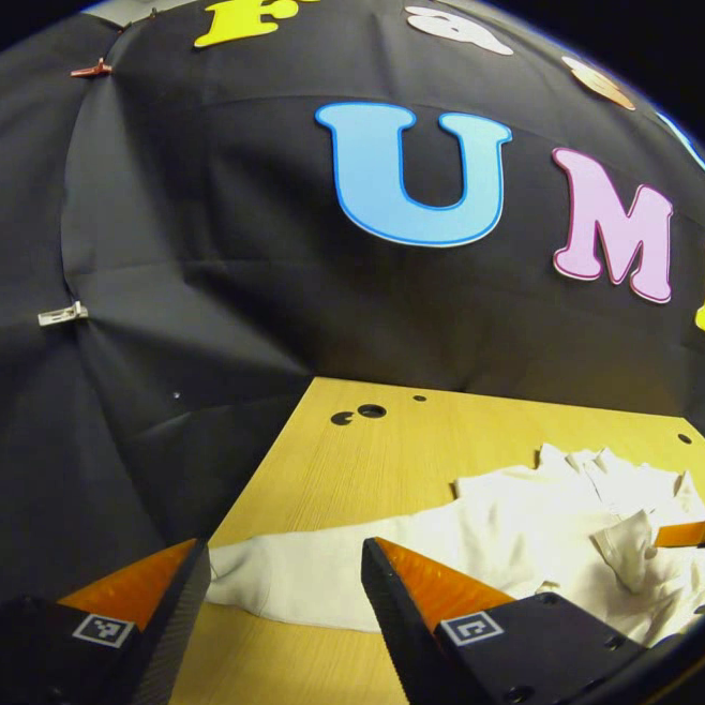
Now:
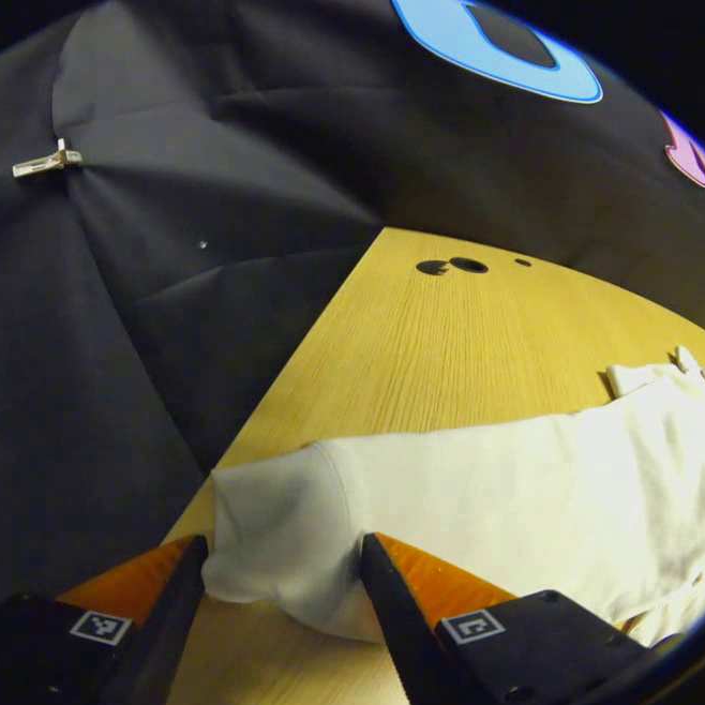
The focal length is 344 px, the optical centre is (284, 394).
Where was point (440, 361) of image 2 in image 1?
[332, 490]
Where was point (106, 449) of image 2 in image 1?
[102, 546]
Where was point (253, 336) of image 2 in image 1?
[214, 464]
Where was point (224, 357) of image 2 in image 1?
[192, 479]
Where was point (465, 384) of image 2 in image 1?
[344, 503]
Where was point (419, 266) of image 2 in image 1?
[333, 417]
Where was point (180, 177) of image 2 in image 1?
[162, 340]
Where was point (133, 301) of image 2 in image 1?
[124, 435]
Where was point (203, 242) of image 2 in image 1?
[176, 393]
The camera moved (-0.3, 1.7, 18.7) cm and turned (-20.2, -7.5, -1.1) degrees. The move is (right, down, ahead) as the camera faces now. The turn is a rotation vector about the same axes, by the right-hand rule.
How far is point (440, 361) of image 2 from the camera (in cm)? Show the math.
In image 1: (332, 490)
Lens distortion: too large to triangulate
Estimated depth ≈ 23.9 cm
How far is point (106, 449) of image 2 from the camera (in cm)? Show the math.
In image 1: (102, 546)
Lens distortion: too large to triangulate
Estimated depth ≈ 47.5 cm
